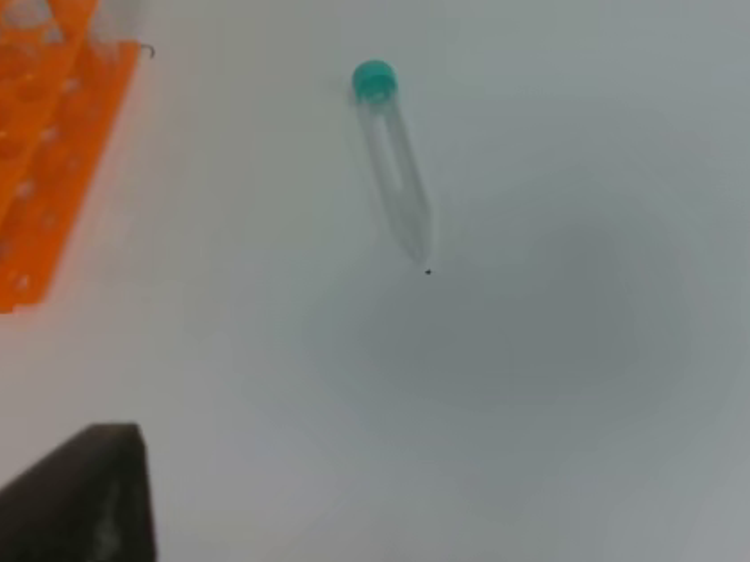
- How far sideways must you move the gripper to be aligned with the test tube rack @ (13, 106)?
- 208 millimeters left
